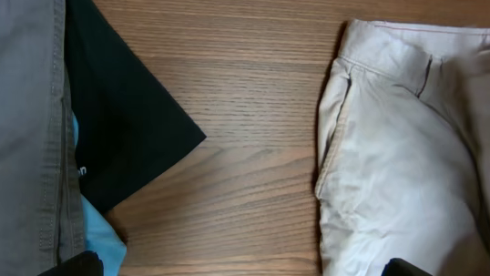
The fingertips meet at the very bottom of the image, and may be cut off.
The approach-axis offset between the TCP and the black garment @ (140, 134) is 8.0 inches.
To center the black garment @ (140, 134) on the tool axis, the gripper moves 4.0 inches to the left and 1.2 inches down.
